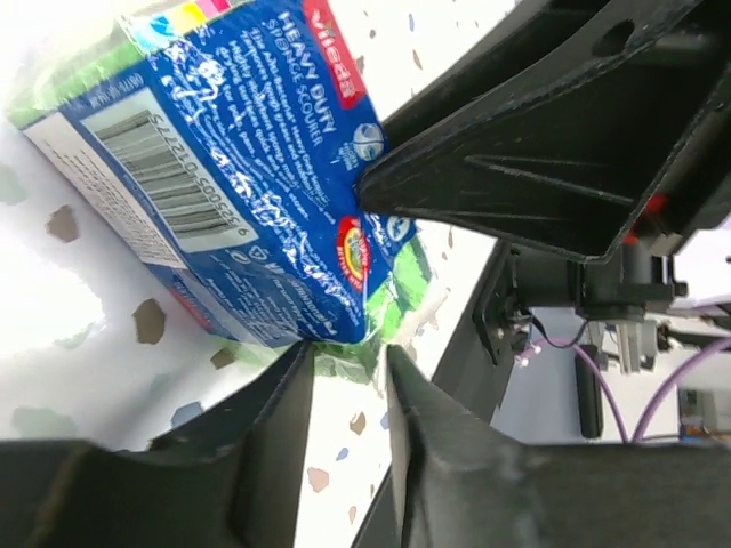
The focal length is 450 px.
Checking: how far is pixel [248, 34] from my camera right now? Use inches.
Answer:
Around 4.1 inches.
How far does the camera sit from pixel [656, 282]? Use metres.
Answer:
0.369 metres from the camera.
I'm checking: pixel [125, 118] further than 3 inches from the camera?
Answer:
Yes.
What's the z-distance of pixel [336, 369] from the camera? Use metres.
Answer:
Depth: 0.146 metres.
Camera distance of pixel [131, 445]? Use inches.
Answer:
Its depth is about 6.0 inches.
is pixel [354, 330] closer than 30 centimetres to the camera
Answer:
Yes.
